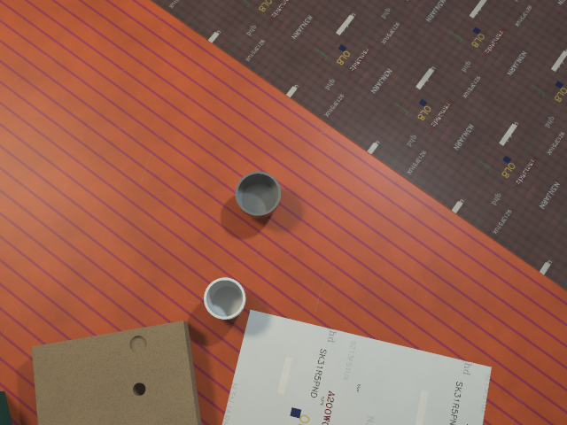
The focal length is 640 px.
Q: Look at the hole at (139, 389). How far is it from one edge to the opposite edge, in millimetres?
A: 14
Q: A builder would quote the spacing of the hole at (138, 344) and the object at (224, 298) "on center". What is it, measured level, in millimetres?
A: 111
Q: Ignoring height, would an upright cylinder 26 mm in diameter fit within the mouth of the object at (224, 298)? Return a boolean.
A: true
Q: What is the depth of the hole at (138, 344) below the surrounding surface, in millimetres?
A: 3
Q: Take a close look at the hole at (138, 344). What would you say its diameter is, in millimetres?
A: 19
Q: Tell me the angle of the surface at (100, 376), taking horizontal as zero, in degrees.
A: 0
